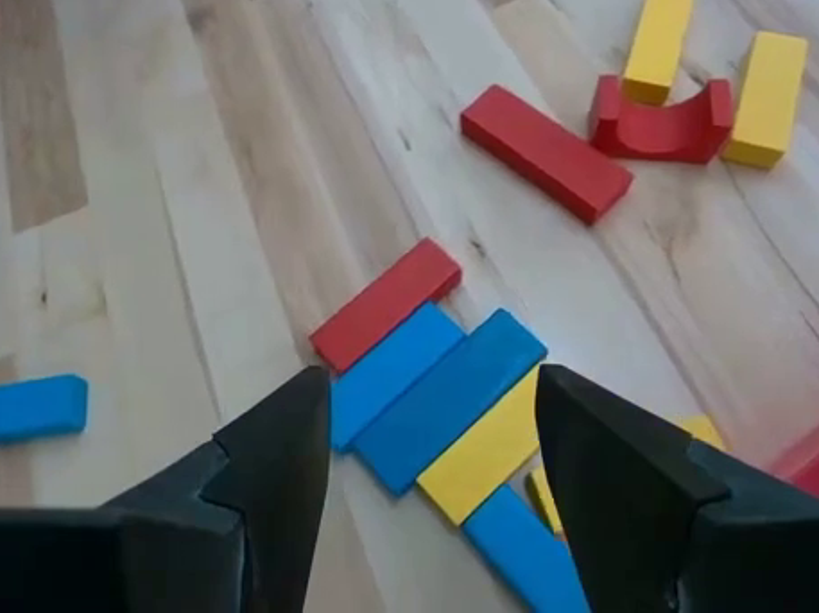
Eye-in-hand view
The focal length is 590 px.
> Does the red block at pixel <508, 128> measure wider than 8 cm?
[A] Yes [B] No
B
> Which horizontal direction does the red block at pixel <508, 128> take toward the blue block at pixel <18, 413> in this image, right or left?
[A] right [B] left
B
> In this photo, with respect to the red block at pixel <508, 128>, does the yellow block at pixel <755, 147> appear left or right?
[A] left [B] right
B
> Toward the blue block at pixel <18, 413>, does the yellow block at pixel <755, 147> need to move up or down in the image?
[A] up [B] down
B
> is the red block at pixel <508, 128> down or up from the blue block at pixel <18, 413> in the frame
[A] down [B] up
B
